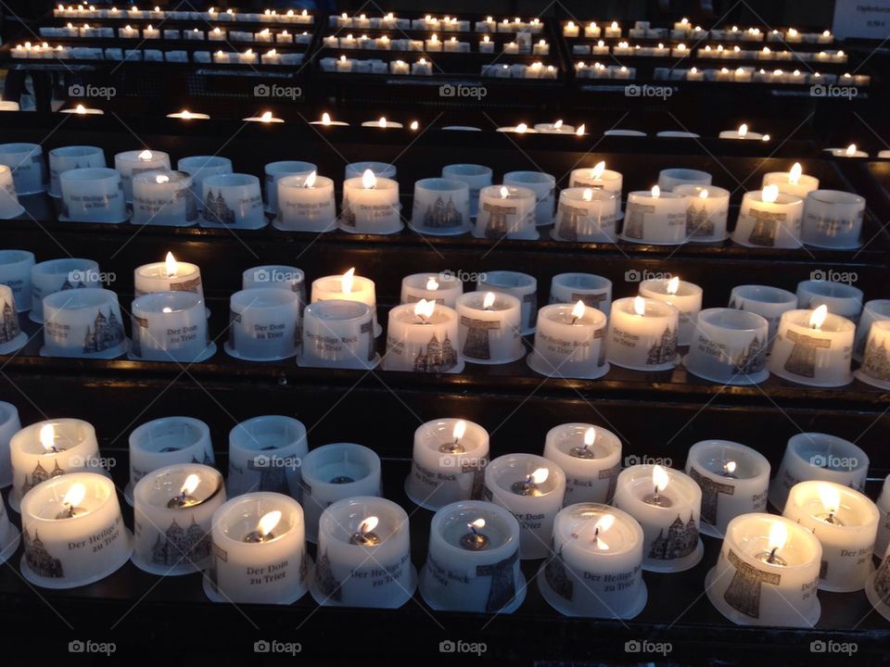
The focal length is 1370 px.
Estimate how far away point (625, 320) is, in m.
0.85
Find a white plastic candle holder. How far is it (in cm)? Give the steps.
Location: (766, 574)
Endpoints: (741, 516), (791, 626)
Size in the image = √((791 − 741)² + (626 − 516)²) = 121 px
Real size ≈ 6.3 cm
Distance from the camera = focal length × real size ÷ size in the image = 1370 × 6.3 ÷ 121 = 71.3 cm
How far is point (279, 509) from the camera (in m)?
0.73
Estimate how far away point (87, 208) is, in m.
0.94
